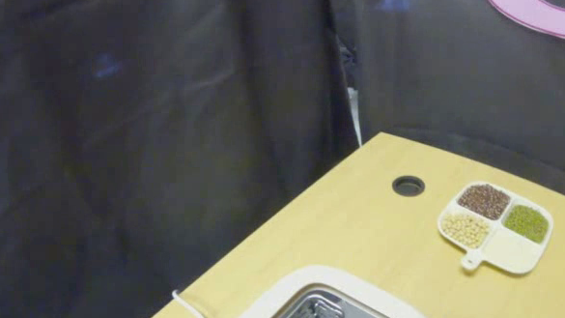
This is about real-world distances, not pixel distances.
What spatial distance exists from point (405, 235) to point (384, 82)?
44.1 cm

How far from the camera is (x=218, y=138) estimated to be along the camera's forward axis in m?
0.590

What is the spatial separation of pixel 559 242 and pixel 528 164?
27.1 cm

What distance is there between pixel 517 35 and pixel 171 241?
0.782 metres

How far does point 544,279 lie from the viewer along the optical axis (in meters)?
0.273

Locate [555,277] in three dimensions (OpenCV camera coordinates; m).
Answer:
(0.353, 0.153, 0.268)

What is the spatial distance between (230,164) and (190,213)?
0.426 feet

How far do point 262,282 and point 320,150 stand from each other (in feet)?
1.475

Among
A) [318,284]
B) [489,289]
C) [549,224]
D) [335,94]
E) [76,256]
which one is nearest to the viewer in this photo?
[318,284]

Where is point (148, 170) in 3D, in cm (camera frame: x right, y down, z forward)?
(-23.3, 1.1, 52.0)

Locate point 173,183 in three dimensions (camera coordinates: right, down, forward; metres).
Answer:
(-0.198, 0.041, 0.552)

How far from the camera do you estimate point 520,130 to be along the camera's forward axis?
20.08 inches

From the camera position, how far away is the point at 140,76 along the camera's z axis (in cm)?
47.6

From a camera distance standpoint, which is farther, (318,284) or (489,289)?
(489,289)

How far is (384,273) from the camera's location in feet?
1.161

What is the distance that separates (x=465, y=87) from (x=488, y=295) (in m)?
0.472

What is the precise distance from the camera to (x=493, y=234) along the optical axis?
345 millimetres

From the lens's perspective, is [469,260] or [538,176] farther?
[538,176]

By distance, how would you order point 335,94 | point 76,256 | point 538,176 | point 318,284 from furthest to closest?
point 335,94 → point 538,176 → point 76,256 → point 318,284

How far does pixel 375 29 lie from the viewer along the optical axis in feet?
2.072

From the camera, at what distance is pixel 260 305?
180 millimetres

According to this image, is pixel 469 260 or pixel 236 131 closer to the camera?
pixel 469 260

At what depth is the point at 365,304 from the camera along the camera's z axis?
0.520 ft
